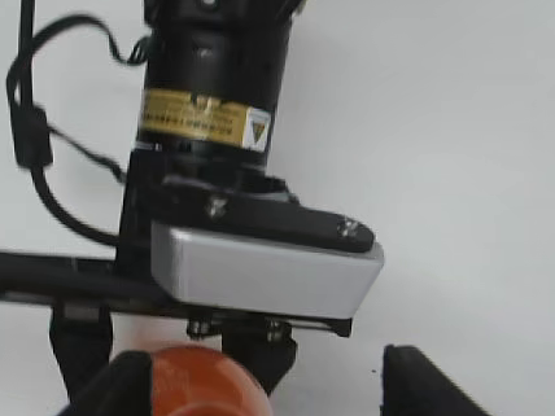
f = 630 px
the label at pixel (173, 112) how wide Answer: 1.6 cm
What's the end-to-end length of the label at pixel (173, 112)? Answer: 5.0 cm
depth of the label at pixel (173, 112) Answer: 23.7 cm
